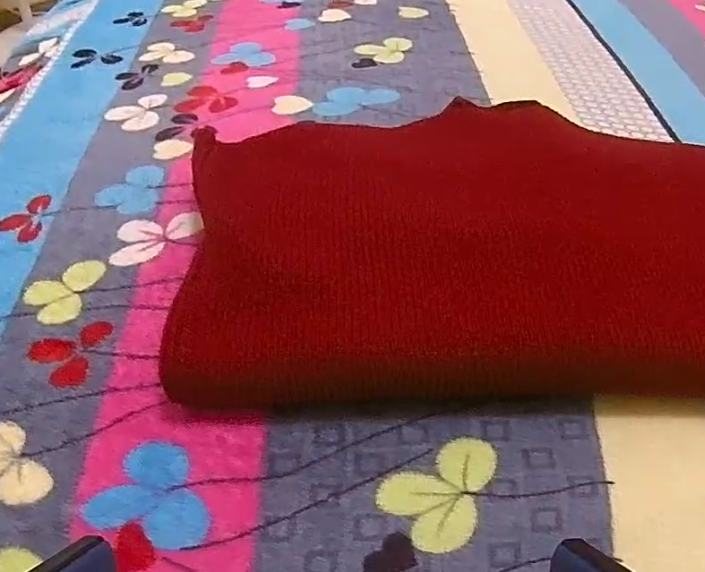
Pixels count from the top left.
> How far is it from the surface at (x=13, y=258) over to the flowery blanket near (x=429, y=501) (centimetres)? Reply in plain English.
Best guess: 39.8 centimeters.
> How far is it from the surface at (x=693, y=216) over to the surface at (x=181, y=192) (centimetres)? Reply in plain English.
Best guess: 44.3 centimeters.
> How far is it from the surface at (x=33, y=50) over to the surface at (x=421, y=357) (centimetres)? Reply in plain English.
Best guess: 76.3 centimeters.
